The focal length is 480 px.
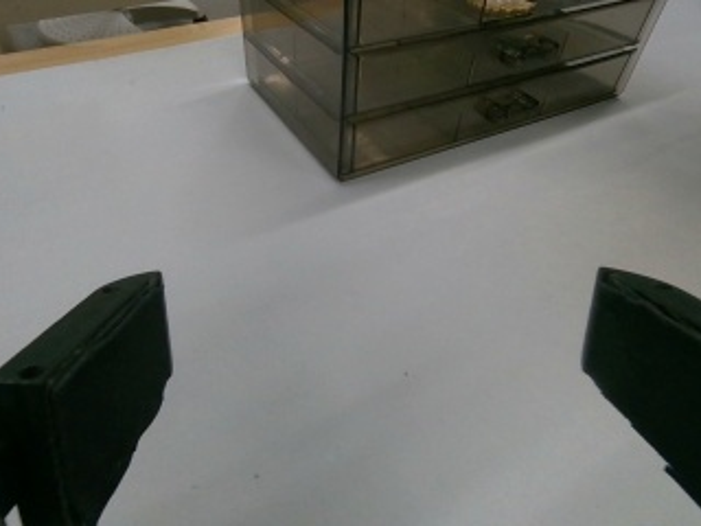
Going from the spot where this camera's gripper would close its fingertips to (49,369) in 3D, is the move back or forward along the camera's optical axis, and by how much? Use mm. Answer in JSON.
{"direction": "back", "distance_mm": 53}

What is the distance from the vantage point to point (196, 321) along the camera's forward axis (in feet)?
0.641

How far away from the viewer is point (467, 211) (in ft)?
0.834

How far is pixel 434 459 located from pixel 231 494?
6.9 centimetres

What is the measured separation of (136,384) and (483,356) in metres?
0.145

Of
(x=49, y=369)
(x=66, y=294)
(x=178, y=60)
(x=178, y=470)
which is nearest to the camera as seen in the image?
(x=49, y=369)

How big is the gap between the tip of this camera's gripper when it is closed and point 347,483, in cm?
7.7

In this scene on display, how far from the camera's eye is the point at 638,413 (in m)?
0.082

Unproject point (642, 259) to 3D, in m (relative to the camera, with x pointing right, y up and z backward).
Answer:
(0.141, 0.002, -0.237)

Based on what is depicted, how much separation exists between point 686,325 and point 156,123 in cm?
29.8

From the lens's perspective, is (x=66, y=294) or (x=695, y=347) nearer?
(x=695, y=347)

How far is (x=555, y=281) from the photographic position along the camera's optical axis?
223 mm

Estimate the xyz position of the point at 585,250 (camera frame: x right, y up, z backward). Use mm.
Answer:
(115, 6, -238)

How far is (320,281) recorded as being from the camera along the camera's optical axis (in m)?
0.215

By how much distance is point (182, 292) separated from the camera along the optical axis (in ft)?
0.673

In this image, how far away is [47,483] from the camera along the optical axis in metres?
0.061

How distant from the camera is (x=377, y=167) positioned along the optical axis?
0.270 m

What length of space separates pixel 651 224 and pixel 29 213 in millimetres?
322

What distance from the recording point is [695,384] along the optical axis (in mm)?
71

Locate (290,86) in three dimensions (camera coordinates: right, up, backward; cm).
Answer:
(-3.5, 10.2, -27.3)

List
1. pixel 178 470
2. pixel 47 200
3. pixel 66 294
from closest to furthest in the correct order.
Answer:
1. pixel 178 470
2. pixel 66 294
3. pixel 47 200

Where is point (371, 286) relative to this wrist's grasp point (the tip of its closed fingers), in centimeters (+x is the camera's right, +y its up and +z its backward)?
(0.6, -0.3, -10.1)

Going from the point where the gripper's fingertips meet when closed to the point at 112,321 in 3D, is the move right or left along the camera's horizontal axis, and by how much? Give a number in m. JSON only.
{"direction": "left", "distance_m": 0.041}

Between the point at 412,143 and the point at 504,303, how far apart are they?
0.109 meters

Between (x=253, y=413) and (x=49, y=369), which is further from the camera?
(x=253, y=413)

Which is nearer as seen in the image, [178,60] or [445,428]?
[445,428]

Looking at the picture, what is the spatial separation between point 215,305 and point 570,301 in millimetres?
156
